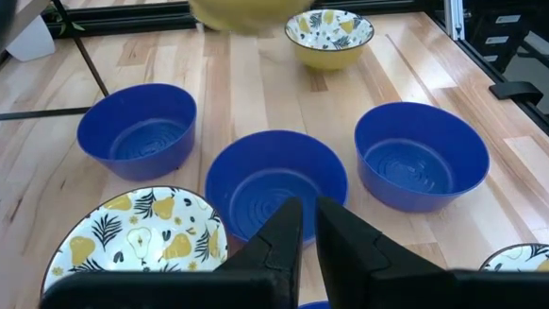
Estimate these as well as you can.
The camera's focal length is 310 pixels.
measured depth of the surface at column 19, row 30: 27 cm
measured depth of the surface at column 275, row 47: 52 cm
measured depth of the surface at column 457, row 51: 49 cm
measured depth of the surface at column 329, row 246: 8 cm
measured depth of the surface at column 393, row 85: 43 cm
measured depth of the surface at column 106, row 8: 61 cm
